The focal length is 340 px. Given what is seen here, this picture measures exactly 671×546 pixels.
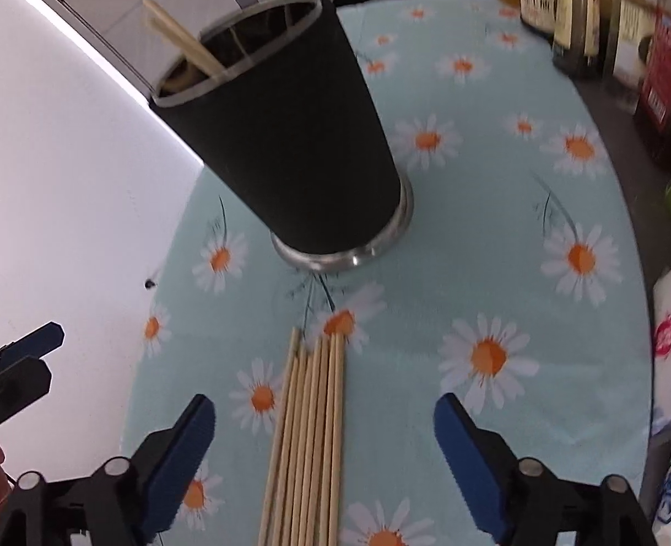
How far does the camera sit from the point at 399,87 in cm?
31.3

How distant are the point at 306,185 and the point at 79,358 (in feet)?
4.592

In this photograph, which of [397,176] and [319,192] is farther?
[397,176]

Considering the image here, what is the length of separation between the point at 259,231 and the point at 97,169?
131.5 cm

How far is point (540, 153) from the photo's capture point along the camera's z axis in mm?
228

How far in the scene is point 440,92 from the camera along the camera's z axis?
11.48 inches

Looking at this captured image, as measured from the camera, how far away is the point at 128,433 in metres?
0.253

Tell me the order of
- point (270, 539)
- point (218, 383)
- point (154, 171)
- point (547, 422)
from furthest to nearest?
point (154, 171) > point (218, 383) > point (270, 539) > point (547, 422)

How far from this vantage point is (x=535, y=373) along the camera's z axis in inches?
6.72

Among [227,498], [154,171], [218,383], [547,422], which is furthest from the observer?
[154,171]

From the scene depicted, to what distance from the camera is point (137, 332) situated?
135.8 centimetres

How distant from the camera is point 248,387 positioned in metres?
0.232

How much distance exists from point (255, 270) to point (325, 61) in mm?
182

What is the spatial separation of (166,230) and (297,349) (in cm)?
154.5

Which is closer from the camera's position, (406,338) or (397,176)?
(406,338)

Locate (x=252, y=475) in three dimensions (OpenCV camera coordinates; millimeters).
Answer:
(-58, 140, 202)

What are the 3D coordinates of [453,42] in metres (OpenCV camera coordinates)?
(0.145, -0.287, 0.326)

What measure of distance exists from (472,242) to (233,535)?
10.75 inches

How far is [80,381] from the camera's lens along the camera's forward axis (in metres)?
1.044

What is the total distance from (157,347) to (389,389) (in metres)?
0.216

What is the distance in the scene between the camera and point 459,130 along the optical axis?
0.866 feet

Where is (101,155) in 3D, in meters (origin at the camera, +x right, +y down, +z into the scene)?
(-0.979, -0.534, 1.130)
